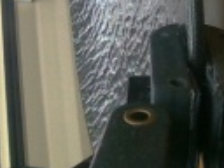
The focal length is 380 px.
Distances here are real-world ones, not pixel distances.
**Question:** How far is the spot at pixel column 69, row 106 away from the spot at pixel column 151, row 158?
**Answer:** 1.47 m.

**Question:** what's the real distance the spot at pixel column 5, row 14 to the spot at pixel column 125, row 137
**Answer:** 1.22 m.

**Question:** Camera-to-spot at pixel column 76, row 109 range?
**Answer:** 1.53 m.

